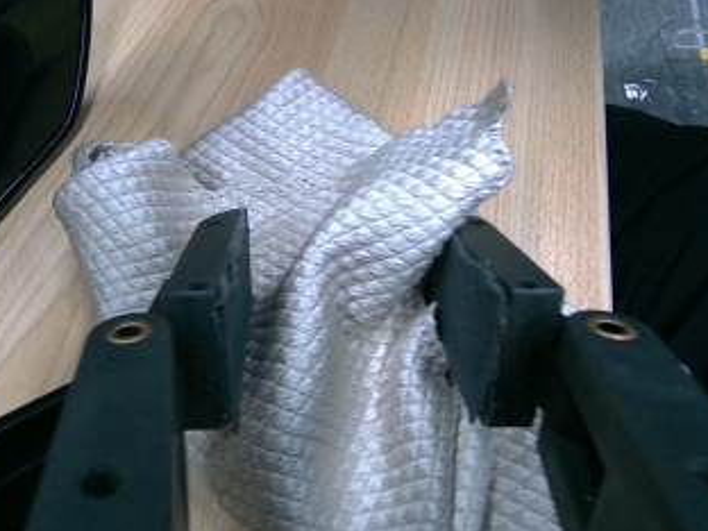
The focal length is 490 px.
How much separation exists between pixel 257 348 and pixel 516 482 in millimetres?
50

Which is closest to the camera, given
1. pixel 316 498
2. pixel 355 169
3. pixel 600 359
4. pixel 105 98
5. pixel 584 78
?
pixel 600 359

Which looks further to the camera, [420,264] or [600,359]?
[420,264]

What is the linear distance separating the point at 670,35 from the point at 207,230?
1449mm

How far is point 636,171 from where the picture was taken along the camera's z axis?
8.58 inches

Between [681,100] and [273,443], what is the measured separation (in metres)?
1.314

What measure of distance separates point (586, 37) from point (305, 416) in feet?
0.493

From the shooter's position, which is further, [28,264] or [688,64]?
[688,64]

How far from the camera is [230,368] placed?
0.076 m

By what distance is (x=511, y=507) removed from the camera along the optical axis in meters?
0.083

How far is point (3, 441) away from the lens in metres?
0.058

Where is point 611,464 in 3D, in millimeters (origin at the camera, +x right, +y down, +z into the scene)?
(28, 21, 56)

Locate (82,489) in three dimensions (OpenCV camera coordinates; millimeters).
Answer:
(-26, 21, 44)

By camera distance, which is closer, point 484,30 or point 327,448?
point 327,448

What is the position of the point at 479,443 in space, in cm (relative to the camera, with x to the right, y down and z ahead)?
(2.0, 2.9, 8.3)

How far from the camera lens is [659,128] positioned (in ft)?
0.802

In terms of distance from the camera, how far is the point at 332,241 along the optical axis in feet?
0.304

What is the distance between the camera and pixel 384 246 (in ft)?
0.306

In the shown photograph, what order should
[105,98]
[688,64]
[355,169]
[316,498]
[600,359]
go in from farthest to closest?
[688,64] > [105,98] > [355,169] > [316,498] > [600,359]

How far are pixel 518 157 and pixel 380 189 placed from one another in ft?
0.198

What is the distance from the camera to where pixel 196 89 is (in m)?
0.137

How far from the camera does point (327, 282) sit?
3.70 inches

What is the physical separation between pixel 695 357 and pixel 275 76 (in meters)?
0.168
